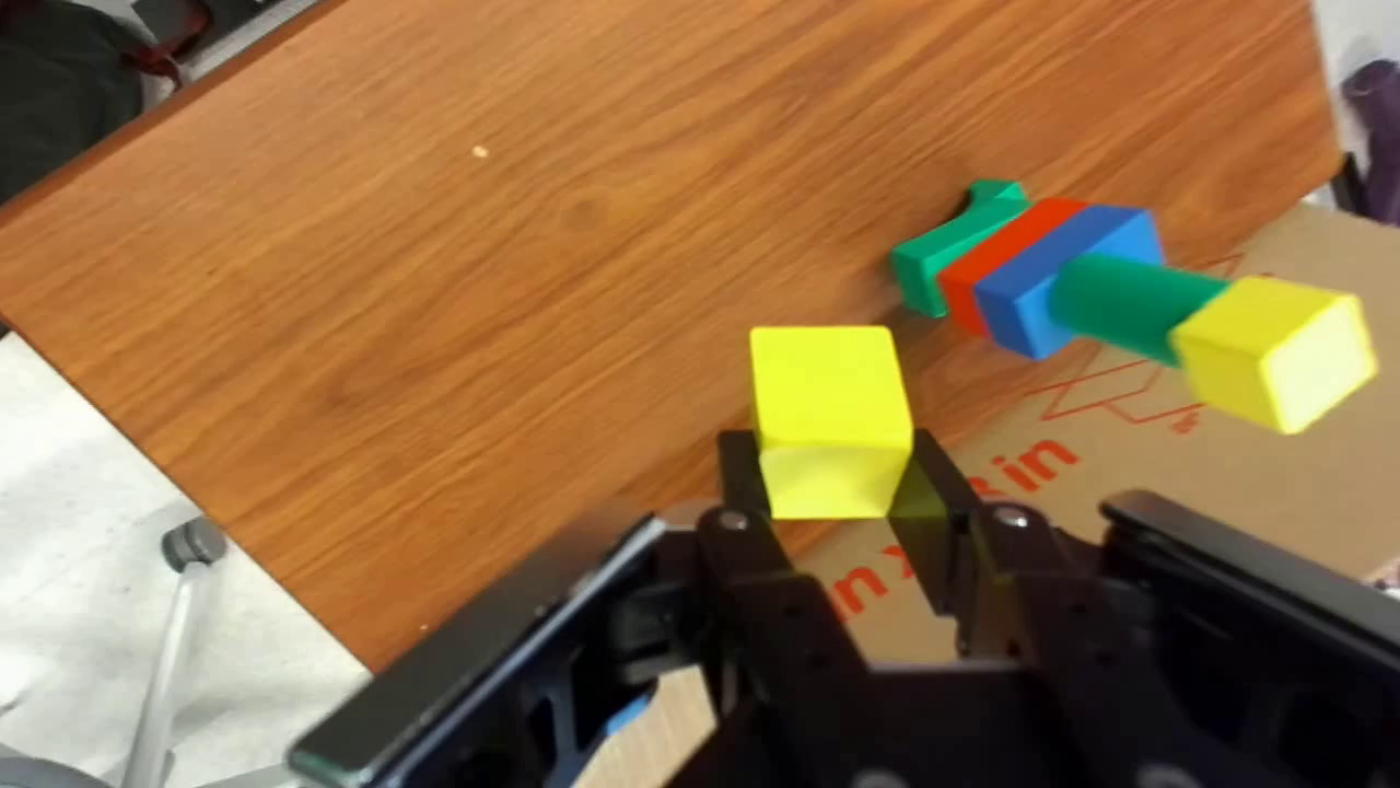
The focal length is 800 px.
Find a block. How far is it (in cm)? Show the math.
Location: (833, 419)
Opposite edges: (827, 327), (840, 517)
Span in pixels = √((840 − 827)² + (517 − 327)²) = 190 px
Real span ≈ 4.3 cm
Distance from the camera = focal length × real span / span in pixels = 800 × 4.3 / 190 = 18.1 cm
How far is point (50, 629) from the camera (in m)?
1.060
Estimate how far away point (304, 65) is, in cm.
31.3
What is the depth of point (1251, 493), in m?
0.376
